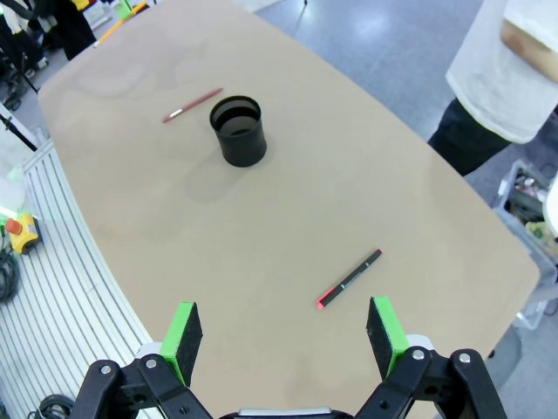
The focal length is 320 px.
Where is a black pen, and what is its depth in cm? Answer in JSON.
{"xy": [326, 298], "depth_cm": 46.3}
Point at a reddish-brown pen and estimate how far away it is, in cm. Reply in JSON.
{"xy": [212, 93], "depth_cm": 62.0}
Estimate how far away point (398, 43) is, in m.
1.970
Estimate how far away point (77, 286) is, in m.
0.630
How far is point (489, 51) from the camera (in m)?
0.546
